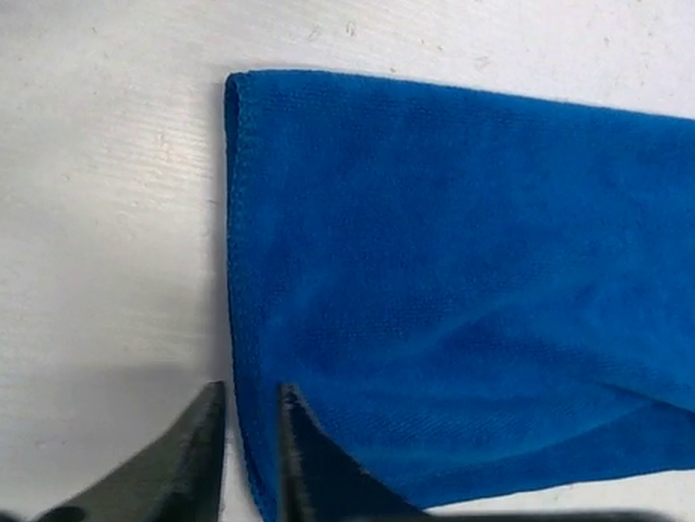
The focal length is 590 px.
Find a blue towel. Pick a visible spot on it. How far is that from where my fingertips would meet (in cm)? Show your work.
Where the fingertips would meet: pixel (252, 389), depth ≈ 14.8 cm
Blue towel: pixel (501, 288), depth ≈ 20.1 cm
Ahead = object depth - fingertip depth = 20.1 - 14.8 = 5.3 cm
Right of the fingertips ≈ 8.3 cm
Down from the fingertips ≈ -2.6 cm
Total distance = √(ahead² + right² + down²) = √(5.3² + 8.3² + (-2.6)²) = 10.2 cm
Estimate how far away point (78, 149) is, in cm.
16.0
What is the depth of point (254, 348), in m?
0.18
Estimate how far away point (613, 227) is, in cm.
21.6
